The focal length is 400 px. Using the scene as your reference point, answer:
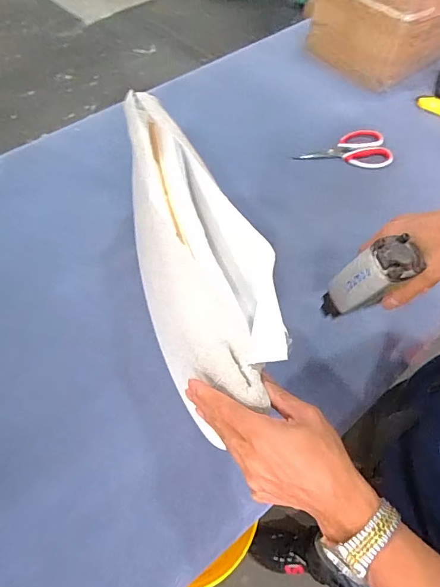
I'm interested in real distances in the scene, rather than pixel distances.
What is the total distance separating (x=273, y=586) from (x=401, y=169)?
1.046 m

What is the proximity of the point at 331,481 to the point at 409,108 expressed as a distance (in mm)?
858

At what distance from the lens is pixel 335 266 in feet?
2.187

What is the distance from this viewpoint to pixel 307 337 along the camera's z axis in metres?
0.586

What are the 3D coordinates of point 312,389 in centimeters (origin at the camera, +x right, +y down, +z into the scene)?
(13.0, 13.5, 55.9)

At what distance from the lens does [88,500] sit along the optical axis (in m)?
0.453

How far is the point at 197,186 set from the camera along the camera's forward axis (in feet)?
1.497

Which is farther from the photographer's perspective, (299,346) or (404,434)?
(299,346)

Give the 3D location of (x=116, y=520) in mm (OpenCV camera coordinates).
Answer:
(-117, 256, 449)

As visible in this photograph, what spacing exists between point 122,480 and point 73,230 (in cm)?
39.7

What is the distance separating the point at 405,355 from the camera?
1.977 feet

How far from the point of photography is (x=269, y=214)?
0.702m

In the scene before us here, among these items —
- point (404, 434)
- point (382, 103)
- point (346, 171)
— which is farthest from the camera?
point (382, 103)

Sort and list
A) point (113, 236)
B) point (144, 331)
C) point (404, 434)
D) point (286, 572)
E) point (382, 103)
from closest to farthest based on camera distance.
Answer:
1. point (404, 434)
2. point (144, 331)
3. point (113, 236)
4. point (382, 103)
5. point (286, 572)

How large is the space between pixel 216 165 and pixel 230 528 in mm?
583

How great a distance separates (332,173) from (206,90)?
34.9 centimetres

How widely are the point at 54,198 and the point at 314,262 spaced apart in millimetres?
462

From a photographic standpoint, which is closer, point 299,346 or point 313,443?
point 313,443

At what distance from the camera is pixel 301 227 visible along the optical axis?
2.284 ft

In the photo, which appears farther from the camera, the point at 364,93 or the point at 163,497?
the point at 364,93

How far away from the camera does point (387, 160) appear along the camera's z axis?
2.587 feet

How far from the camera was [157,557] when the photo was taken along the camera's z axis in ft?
1.453

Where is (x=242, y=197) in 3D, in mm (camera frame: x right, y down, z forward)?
(41, -170, 709)
